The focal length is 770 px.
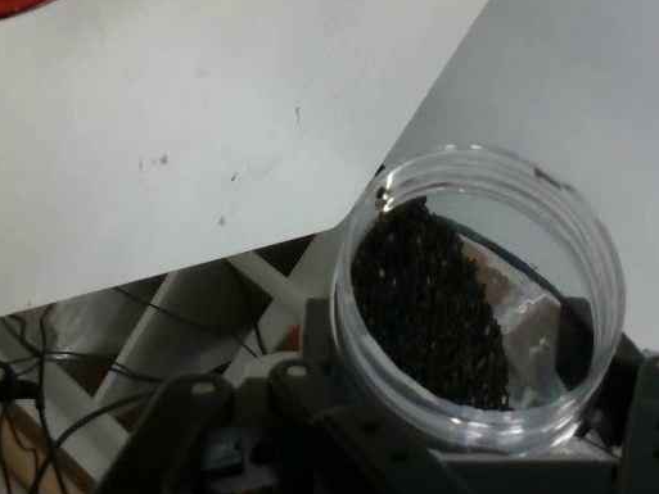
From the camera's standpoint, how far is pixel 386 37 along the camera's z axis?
0.625 metres

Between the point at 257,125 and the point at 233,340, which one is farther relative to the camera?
the point at 233,340

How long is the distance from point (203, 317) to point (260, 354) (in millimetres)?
300

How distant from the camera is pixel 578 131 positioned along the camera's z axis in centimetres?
110.6

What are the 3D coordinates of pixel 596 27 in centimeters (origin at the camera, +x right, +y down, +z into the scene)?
(36.3, -29.9, 106.4)

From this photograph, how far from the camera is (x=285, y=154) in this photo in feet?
2.015

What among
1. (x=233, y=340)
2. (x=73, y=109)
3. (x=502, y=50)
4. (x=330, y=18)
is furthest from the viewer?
(x=233, y=340)

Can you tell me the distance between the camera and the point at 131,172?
455 millimetres

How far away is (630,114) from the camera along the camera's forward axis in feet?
3.495

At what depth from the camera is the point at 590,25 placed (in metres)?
1.069

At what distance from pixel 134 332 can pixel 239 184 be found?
937 millimetres

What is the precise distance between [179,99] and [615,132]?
802mm

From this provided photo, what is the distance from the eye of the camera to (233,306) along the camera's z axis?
1722 millimetres

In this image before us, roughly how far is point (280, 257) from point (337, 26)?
962 millimetres

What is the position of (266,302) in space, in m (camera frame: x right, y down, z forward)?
(-0.115, 0.101, 1.415)

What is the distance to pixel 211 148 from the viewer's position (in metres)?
0.512

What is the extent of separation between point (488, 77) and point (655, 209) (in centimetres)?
30.1

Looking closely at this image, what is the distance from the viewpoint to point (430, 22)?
2.247ft

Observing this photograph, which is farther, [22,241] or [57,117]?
[22,241]

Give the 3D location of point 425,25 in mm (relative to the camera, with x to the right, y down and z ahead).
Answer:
(84, -194, 679)

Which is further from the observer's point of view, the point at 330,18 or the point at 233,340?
the point at 233,340

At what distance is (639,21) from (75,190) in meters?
0.858

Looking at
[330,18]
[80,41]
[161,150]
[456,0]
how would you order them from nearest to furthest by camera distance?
[80,41]
[161,150]
[330,18]
[456,0]
